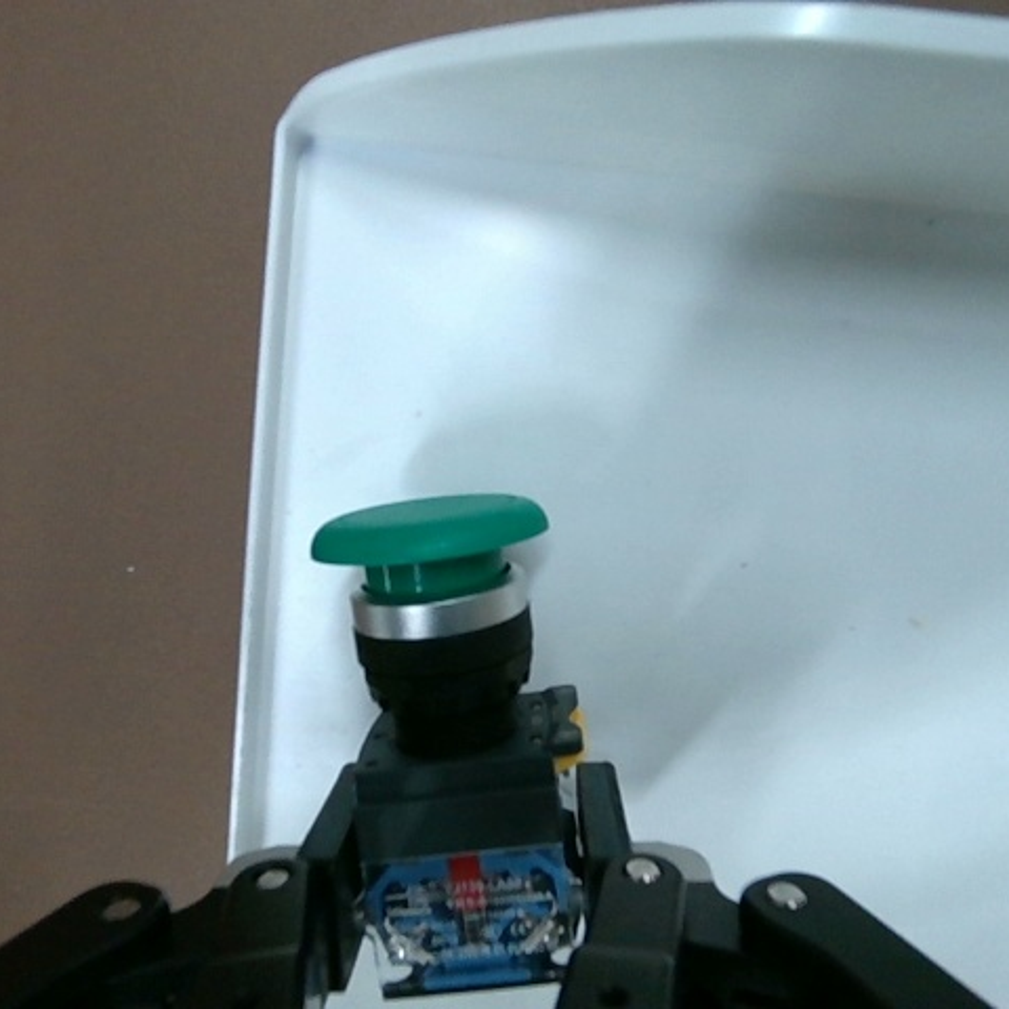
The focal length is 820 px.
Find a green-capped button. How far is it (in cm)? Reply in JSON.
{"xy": [429, 547], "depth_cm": 14.1}
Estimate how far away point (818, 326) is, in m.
0.196
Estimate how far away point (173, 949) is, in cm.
10.8
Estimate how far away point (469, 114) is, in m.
0.164
